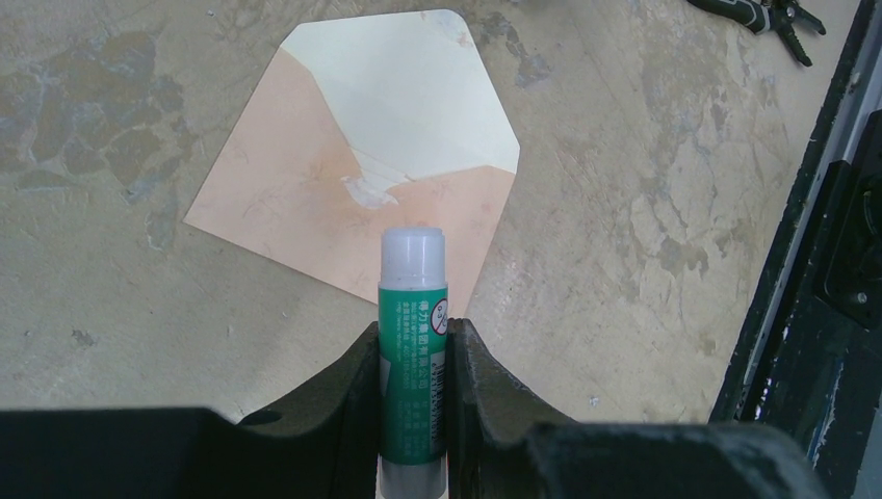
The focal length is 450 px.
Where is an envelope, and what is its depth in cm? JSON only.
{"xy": [371, 146], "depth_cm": 26.4}
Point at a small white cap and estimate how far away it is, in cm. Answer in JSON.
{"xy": [406, 478], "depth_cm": 11.7}
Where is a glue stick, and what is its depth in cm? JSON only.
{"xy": [412, 260], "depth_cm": 11.6}
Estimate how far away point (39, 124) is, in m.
0.215
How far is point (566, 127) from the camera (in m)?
0.311
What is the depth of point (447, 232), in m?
0.274
